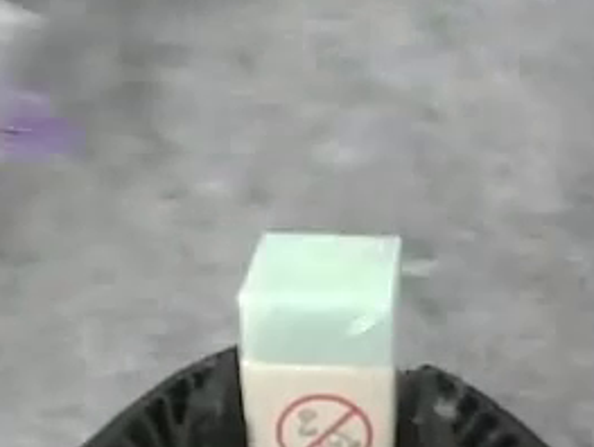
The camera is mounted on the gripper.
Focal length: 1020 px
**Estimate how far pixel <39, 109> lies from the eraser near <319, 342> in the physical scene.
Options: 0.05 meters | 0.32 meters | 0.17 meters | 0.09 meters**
0.17 meters

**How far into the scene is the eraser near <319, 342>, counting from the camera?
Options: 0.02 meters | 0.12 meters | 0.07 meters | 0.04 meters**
0.12 meters

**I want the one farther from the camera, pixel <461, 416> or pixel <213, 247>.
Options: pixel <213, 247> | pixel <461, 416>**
pixel <213, 247>

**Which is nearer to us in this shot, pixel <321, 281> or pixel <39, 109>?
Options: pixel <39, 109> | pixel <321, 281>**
pixel <321, 281>

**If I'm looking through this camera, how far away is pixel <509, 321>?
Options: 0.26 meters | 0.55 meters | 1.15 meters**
0.26 meters

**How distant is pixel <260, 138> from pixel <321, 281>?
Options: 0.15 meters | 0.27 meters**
0.15 meters

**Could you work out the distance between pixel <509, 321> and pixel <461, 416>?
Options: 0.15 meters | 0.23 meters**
0.15 meters

